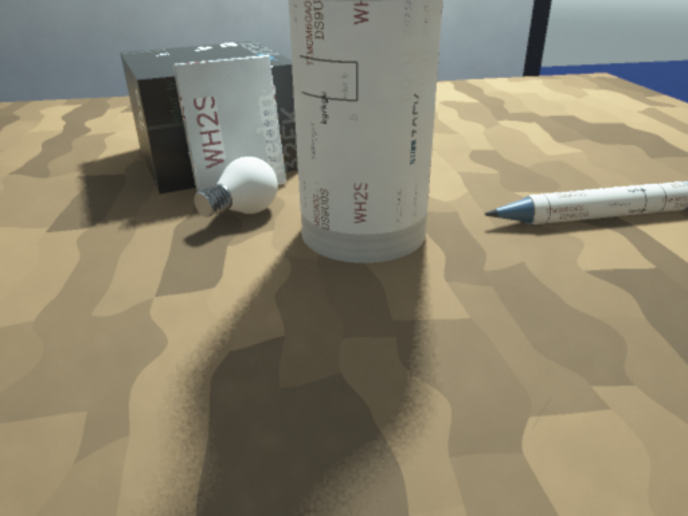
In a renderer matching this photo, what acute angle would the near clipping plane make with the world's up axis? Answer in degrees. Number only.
30
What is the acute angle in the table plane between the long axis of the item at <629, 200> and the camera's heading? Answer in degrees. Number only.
80
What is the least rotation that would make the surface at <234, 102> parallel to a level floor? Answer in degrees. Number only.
78
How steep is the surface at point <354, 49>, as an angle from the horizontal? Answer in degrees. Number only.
90
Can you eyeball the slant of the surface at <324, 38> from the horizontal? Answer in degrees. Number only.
90
